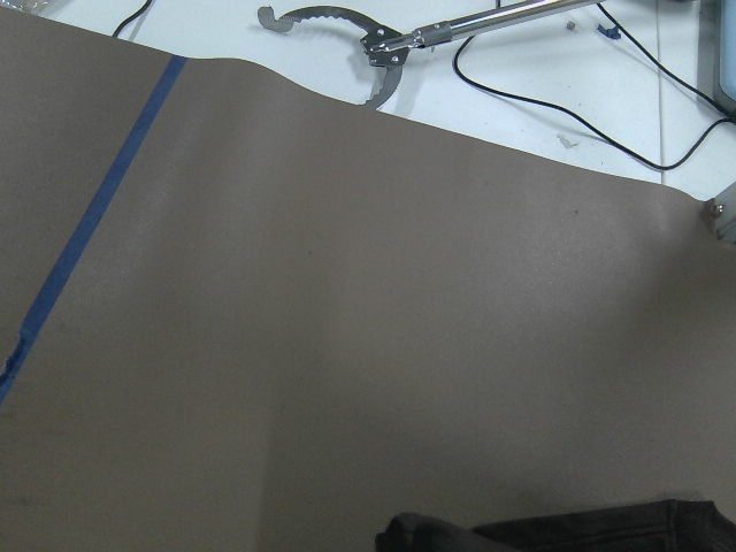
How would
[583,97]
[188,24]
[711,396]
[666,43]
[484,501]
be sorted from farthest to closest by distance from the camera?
1. [666,43]
2. [583,97]
3. [188,24]
4. [711,396]
5. [484,501]

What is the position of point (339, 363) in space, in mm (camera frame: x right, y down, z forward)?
(-15, 45, 282)

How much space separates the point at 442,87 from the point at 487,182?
0.694ft

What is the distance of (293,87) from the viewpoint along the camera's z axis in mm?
354

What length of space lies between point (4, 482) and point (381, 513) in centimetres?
17.1

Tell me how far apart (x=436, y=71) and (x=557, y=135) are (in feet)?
0.435

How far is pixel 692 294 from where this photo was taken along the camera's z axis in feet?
1.085

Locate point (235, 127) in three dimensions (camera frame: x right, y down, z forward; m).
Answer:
(-0.084, -0.095, 0.336)

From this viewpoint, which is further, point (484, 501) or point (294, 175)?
point (294, 175)

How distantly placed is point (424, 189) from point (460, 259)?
0.171 ft

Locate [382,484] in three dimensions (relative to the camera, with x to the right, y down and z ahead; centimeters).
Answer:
(0.7, 10.0, 26.0)

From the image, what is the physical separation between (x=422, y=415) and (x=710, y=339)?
0.606 feet

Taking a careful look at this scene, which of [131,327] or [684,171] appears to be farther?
[684,171]

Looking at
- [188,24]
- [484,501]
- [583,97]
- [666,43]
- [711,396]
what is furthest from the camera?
[666,43]

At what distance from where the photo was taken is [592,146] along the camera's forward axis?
1.688 feet

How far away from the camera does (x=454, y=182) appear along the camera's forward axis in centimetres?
34.2

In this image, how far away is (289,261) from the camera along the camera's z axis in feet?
0.994

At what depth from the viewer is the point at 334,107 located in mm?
354

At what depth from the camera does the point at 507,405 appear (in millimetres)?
285

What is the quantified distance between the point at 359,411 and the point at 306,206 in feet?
0.409

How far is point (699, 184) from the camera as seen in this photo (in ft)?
1.679

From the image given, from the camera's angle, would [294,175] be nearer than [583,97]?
Yes

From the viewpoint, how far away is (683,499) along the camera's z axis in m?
0.277
